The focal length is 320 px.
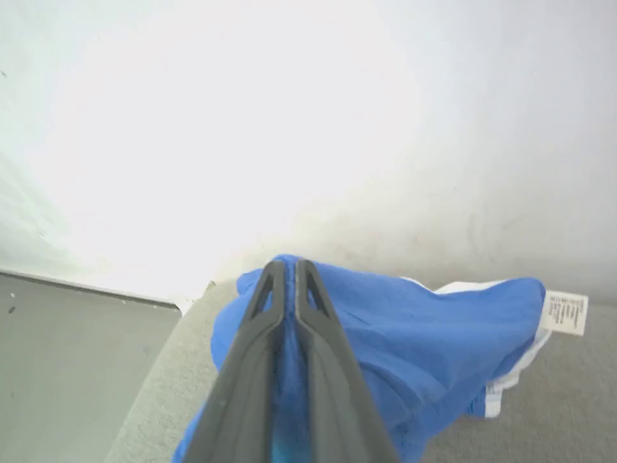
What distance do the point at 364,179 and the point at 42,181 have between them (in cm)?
59.1

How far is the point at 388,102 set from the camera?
0.279 metres

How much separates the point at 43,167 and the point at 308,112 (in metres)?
0.505

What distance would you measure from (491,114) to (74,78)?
0.441 metres

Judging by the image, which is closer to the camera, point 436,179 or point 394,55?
point 394,55

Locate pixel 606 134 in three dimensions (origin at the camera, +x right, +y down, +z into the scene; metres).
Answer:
(0.232, -0.076, 0.243)

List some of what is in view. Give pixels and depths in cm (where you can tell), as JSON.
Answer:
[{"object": "small white label", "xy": [565, 312], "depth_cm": 21.2}, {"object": "garment", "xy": [424, 341]}, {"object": "grey floor", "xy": [20, 360]}]

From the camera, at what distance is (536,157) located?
10.83 inches

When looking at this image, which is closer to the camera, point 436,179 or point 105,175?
point 436,179

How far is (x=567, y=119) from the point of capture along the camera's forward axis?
245mm

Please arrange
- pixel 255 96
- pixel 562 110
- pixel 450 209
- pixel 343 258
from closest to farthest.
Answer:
pixel 562 110 < pixel 255 96 < pixel 450 209 < pixel 343 258

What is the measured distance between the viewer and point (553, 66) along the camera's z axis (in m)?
0.222

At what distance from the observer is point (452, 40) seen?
9.05 inches

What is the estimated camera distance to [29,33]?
32.7 cm

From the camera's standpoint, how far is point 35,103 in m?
0.410

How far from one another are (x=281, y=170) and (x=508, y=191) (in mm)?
238

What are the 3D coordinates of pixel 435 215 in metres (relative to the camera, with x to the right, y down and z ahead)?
(0.143, -0.018, 0.360)

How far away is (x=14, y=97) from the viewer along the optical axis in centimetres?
41.2
